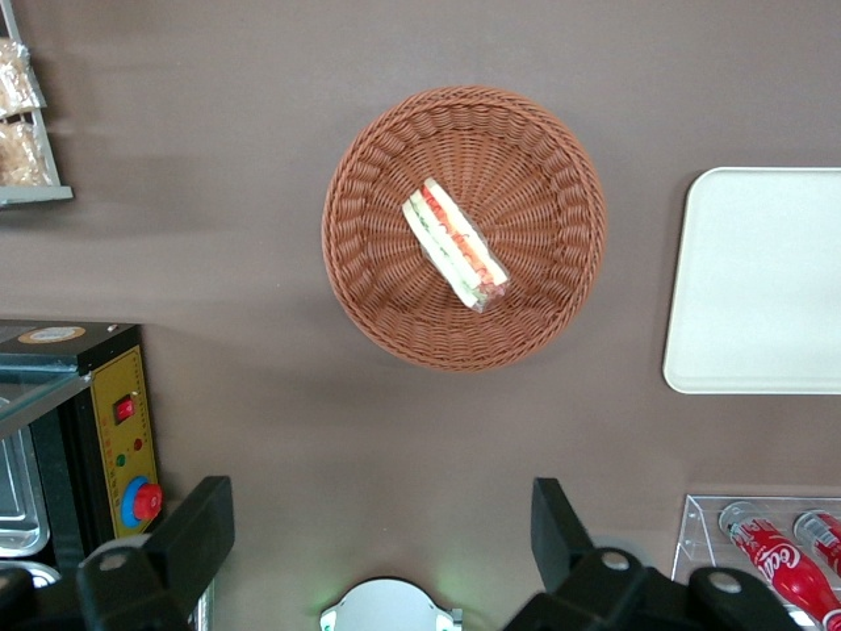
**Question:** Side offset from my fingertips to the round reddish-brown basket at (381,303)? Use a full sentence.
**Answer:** Laterally, the round reddish-brown basket at (381,303) lies away from the gripper tips by 1.3 in left.

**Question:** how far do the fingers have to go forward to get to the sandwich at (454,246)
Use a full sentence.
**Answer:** The approach-axis offset between the TCP and the sandwich at (454,246) is 13.7 in.

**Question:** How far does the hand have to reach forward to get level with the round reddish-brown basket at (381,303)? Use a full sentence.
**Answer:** The along-axis distance from the fingertips to the round reddish-brown basket at (381,303) works out to 16.8 in.

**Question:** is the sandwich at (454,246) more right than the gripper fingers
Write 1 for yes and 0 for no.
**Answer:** 1

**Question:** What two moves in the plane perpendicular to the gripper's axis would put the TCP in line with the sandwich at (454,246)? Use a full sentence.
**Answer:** To center the sandwich at (454,246) on the tool axis, the gripper moves 1.7 in right and 2.7 in up.

